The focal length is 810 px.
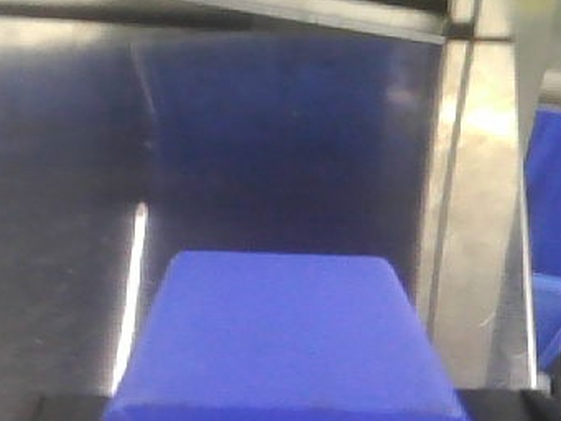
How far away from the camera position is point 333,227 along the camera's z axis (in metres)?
0.405

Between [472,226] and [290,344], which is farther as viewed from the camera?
[472,226]

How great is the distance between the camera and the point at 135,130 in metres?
0.464

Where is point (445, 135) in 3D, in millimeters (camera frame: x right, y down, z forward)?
(91, -41, 452)

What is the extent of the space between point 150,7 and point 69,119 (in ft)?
0.395

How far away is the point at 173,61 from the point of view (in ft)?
1.681

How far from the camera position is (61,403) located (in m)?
0.109

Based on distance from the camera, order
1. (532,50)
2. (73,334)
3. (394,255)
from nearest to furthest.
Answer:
(73,334), (394,255), (532,50)

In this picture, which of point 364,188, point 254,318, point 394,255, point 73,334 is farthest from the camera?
point 364,188

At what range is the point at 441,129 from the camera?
45.6 cm

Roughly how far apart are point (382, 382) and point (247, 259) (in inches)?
2.01

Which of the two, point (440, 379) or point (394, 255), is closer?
point (440, 379)

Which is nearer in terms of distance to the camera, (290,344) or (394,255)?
(290,344)

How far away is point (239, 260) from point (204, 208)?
27.5 cm

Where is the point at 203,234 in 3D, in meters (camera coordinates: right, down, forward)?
(-0.038, 0.012, 0.404)

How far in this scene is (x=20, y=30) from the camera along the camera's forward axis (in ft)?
1.786

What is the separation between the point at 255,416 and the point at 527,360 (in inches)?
11.02

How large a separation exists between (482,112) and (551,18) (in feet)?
0.323

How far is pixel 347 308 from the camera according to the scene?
0.405 feet

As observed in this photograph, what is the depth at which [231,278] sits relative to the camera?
0.444ft

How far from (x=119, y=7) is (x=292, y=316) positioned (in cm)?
47.3

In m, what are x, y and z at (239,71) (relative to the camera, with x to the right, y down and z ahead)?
(-0.025, -0.086, 0.503)

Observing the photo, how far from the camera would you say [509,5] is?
1.691 feet
